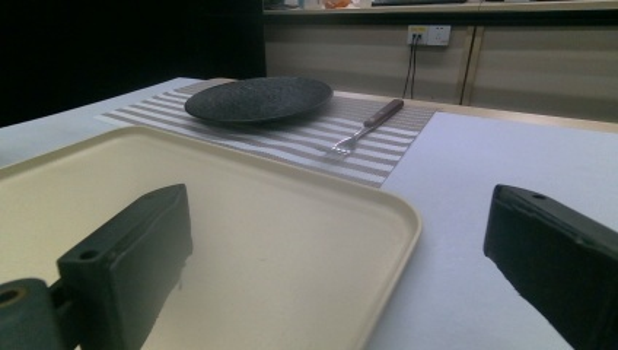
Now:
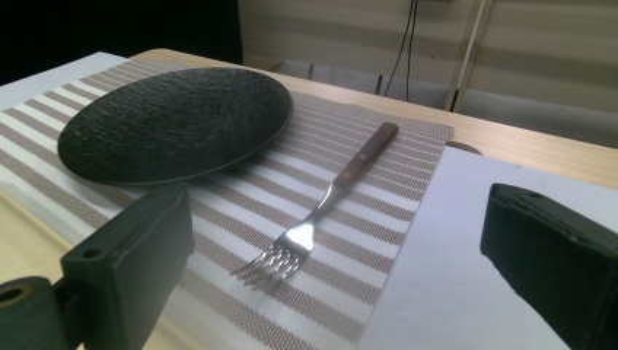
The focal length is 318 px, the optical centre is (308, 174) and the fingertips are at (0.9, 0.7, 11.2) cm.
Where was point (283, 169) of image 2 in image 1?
[330, 122]
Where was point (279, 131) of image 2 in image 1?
[324, 102]
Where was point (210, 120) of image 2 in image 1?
[278, 97]
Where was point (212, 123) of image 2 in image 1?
[279, 98]
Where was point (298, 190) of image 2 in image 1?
[341, 130]
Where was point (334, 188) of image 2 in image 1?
[364, 126]
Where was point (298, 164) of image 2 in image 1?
[339, 120]
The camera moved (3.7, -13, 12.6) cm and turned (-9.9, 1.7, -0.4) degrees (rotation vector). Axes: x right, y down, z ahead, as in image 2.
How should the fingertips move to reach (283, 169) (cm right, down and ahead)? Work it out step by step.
Same point in image 1: (330, 122)
Lens distortion: small
Without the rotation = (330, 122) rotated by (9.9, -1.7, 0.4) degrees = (322, 64)
Disparity in y = 64 - 169 = -105 px
Pixels from centre = 64 - 174 = -110 px
Depth = (focal length * move down - pixels from centre * move ahead) / disparity = (318 * (-13) - (-110) * 12.6) / (-105) = (-4134 - (-1386)) / (-105) = -2748 / (-105) = 26.2 cm
Right of the camera = (x - centre x) * depth / focal length = (283 - 308) * 26.2 / 318 = -2.1 cm
Down from the camera = (y - centre y) * depth / focal length = (169 - 174) * 26.2 / 318 = -0.4 cm
From the fingertips = (right, down, depth) - fingertips = (-2.1, -0.4, 26.2) - (0.9, 0.7, 11.2) = (-3.0, -1.1, 15.0) cm
Is that point where the fingertips would close? no
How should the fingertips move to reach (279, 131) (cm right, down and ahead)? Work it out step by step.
Same point in image 1: (324, 102)
Lens distortion: small
Without the rotation = (324, 102) rotated by (9.9, -1.7, 0.4) degrees = (316, 41)
Disparity in y = 41 - 131 = -90 px
Pixels from centre = 41 - 174 = -133 px
Depth = (focal length * move down - pixels from centre * move ahead) / disparity = (318 * (-13) - (-133) * 12.6) / (-90) = (-4134 - (-1675.8)) / (-90) = -2458.2 / (-90) = 27.3 cm
Right of the camera = (x - centre x) * depth / focal length = (279 - 308) * 27.3 / 318 = -2.5 cm
Down from the camera = (y - centre y) * depth / focal length = (131 - 174) * 27.3 / 318 = -3.7 cm
From the fingertips = (right, down, depth) - fingertips = (-2.5, -3.7, 27.3) - (0.9, 0.7, 11.2) = (-3.4, -4.4, 16.1) cm
Is that point where the fingertips would close? no
